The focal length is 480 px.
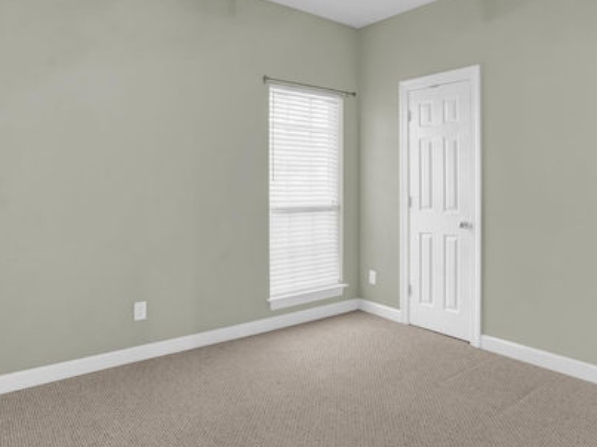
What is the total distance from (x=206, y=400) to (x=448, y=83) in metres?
2.89

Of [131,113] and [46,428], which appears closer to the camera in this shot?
[46,428]

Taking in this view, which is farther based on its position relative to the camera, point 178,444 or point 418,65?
point 418,65

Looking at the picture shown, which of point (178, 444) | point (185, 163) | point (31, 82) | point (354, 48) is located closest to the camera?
point (178, 444)

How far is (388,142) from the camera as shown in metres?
4.30

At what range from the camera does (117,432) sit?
102 inches

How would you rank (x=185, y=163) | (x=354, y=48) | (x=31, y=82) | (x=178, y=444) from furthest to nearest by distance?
(x=354, y=48), (x=185, y=163), (x=31, y=82), (x=178, y=444)

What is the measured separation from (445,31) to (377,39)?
81cm

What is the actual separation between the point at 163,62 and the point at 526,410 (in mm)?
3251

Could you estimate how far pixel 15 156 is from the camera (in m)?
3.02

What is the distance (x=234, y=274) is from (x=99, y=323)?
1.00 metres

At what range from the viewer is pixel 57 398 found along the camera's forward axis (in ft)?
9.78

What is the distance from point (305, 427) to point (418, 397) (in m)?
0.72

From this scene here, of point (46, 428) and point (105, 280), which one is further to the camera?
point (105, 280)

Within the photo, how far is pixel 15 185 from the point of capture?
3.03 m

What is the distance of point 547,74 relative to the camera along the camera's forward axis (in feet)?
10.1

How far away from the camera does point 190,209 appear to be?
367 centimetres

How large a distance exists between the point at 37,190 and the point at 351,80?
2.80 metres

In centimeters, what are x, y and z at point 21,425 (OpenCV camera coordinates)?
(-140, 102, 269)

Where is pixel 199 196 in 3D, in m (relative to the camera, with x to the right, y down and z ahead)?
(-0.73, -0.22, 3.70)

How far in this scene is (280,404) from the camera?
2.81m

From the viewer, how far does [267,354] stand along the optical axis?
3.60 meters

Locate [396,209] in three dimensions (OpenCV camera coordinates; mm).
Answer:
(898, -133, 4277)
